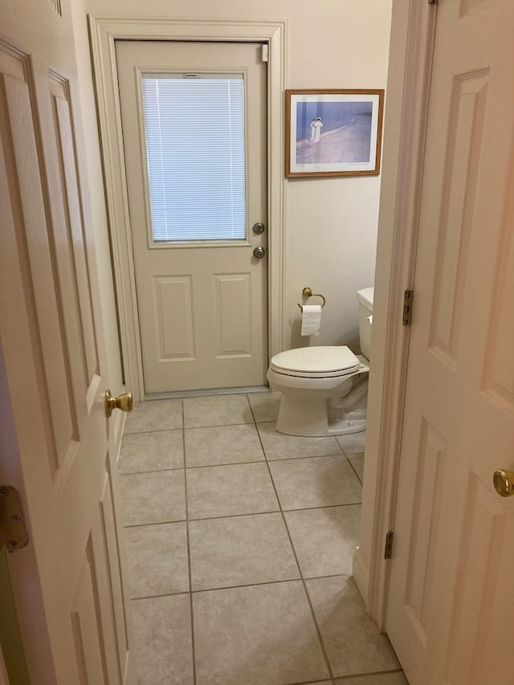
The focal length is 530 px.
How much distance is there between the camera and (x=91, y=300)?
1.14 metres

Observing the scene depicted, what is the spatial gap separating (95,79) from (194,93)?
522 mm

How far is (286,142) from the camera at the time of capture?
2.97 meters

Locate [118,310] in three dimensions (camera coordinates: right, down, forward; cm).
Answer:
(-82, -19, 315)

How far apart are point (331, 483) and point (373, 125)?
79.1 inches

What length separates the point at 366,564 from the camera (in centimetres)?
180

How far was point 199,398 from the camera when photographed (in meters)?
3.39

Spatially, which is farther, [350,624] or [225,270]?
[225,270]

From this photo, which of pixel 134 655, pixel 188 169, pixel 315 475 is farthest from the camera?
pixel 188 169

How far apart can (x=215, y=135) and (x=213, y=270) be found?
0.77 metres

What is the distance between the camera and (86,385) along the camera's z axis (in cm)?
106

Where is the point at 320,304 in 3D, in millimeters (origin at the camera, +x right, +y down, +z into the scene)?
(398, -238, 3342)

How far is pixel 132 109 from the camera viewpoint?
2.90 m

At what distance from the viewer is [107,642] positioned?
113 centimetres

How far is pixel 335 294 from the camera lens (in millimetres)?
3336

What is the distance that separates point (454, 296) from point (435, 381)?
0.22 meters

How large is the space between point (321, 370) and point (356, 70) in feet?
5.50

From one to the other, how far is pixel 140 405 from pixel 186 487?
99cm

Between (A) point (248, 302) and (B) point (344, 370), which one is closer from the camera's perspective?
(B) point (344, 370)

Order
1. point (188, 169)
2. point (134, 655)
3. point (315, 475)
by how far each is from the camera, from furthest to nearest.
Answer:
1. point (188, 169)
2. point (315, 475)
3. point (134, 655)

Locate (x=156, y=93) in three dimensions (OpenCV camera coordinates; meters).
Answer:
(-0.55, -1.36, 2.90)

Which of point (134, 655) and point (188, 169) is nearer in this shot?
point (134, 655)

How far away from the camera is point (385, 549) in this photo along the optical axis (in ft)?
5.37
